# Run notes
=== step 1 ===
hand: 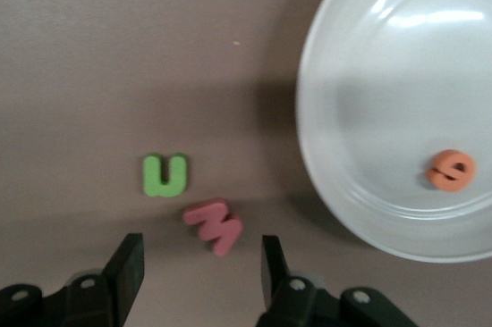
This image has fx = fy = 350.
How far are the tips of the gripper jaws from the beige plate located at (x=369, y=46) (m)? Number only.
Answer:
0.139
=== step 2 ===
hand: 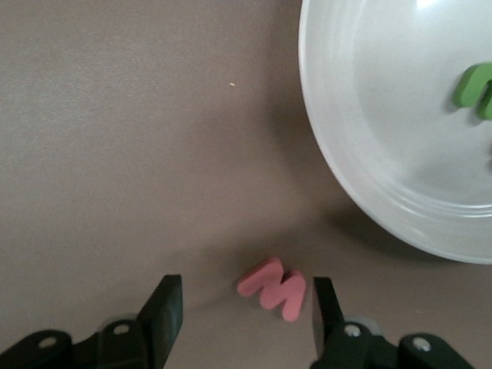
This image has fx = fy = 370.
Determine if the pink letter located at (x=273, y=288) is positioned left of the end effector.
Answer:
no
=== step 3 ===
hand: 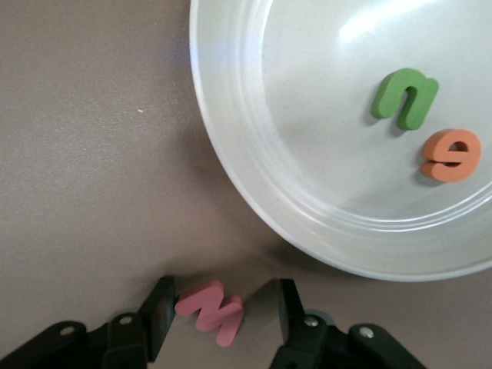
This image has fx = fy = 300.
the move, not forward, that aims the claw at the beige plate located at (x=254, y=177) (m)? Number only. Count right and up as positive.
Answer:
[0.013, 0.067]
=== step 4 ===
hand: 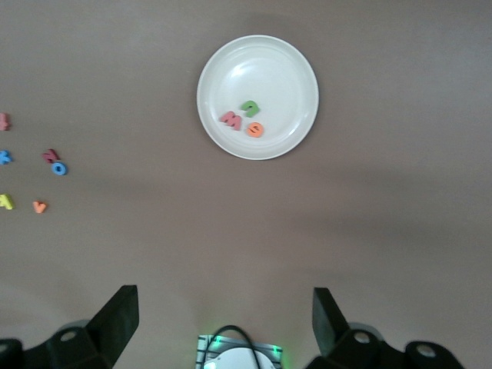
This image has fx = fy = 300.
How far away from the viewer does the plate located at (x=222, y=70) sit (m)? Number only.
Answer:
0.491
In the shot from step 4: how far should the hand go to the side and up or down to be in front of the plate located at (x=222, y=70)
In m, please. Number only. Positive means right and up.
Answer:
[-0.027, 0.211]
